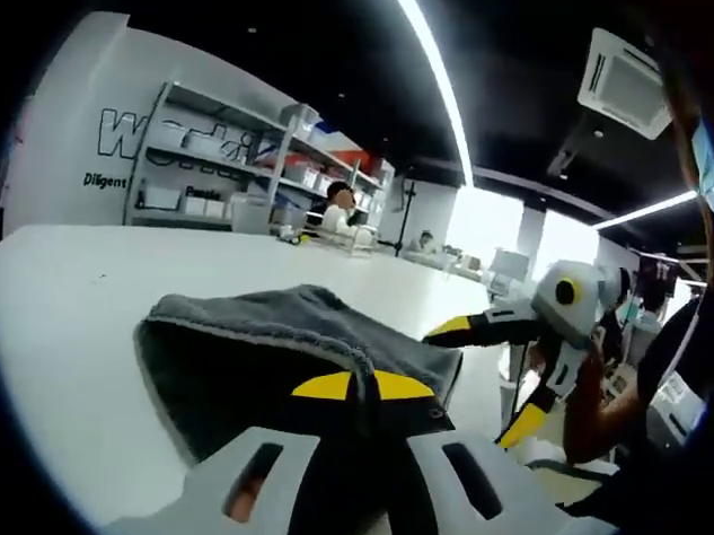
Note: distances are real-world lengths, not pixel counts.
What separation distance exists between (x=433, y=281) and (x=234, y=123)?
293.0 centimetres

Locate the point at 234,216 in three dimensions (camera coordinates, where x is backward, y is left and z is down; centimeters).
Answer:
(-154.2, 88.9, -37.2)

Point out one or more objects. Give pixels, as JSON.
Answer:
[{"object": "grey towel", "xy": [278, 347]}, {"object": "white counter", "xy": [63, 335]}]

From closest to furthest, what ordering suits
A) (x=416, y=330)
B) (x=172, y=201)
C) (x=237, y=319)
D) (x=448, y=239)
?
(x=237, y=319), (x=416, y=330), (x=172, y=201), (x=448, y=239)

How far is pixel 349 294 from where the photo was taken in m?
0.578

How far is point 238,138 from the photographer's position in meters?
2.494

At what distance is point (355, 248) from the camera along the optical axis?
1.345 meters

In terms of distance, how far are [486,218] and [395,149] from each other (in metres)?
2.589

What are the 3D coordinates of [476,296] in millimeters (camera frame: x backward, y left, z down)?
(-1017, -560, 134)

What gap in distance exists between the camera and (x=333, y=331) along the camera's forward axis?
34.9 centimetres

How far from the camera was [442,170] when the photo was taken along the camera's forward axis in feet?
17.333

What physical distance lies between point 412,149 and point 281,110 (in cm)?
296.2

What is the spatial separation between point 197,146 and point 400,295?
2481 mm

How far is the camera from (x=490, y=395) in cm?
26.0

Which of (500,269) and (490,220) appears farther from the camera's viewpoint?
(490,220)

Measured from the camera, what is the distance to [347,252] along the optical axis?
1.363 meters

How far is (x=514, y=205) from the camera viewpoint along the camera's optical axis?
450.0cm

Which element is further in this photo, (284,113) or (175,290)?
(284,113)
